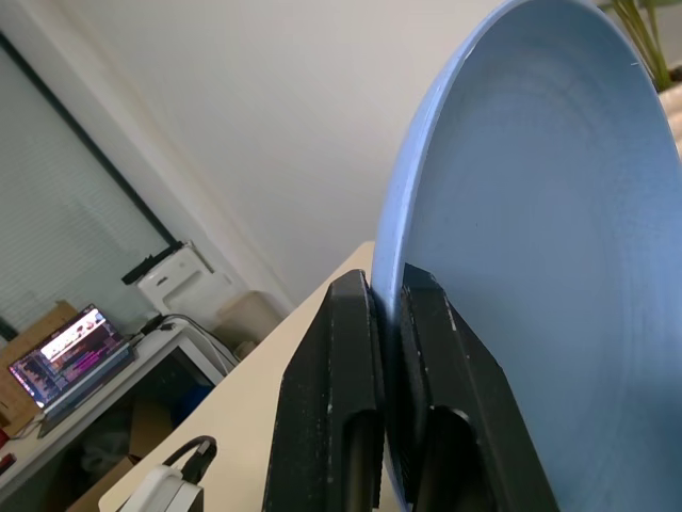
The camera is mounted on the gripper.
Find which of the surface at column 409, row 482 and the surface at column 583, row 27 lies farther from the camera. surface at column 583, row 27
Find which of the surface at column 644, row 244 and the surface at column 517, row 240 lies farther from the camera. surface at column 644, row 244
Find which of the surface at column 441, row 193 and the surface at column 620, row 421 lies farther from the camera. surface at column 620, row 421
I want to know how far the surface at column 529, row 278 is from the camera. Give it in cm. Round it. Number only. 14
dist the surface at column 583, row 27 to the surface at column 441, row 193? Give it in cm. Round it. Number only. 8
